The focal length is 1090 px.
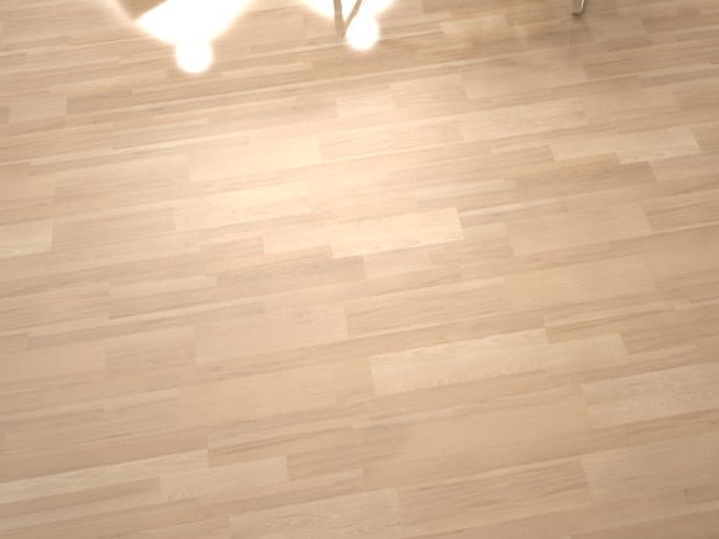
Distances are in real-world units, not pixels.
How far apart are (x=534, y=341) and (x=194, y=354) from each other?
69cm

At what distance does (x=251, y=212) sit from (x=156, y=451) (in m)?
0.59

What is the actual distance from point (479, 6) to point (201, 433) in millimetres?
1375

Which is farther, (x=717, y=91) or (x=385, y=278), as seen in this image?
(x=717, y=91)

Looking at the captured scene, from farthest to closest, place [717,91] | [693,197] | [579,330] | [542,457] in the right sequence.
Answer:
[717,91] > [693,197] > [579,330] > [542,457]

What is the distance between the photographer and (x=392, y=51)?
9.15 ft

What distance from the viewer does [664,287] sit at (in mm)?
2308

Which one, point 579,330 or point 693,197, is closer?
point 579,330

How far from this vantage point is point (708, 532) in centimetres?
200

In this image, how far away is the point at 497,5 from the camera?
9.43 ft

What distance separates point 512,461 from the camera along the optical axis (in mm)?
2107

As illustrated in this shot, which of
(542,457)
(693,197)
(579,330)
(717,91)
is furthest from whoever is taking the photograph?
(717,91)

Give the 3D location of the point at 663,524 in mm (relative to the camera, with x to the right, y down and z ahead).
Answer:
(538, 443, 2018)

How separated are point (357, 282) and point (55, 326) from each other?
2.08 feet

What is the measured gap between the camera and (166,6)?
295 centimetres

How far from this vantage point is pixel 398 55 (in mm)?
2780

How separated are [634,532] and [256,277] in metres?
0.91

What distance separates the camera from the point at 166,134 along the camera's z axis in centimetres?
266

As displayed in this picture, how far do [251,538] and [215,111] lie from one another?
3.56 feet

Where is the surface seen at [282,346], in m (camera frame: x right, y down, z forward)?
(-0.16, 0.15, 2.29)

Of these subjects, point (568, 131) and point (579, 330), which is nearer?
point (579, 330)

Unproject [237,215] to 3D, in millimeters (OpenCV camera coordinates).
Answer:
(-275, -125, 2498)

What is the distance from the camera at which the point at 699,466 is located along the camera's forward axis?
208 cm
